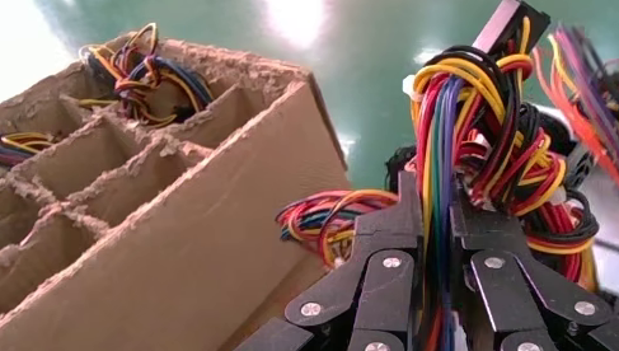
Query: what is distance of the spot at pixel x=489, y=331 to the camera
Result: Depth: 3.6 inches.
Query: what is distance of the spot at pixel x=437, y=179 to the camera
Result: Depth: 5.4 inches.
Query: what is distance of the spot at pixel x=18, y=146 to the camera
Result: Depth: 20.4 inches.
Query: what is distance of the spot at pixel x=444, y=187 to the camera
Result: Depth: 5.3 inches.
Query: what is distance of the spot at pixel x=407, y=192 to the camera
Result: Depth: 5.8 inches.
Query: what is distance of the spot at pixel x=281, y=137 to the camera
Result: Depth: 17.8 inches.
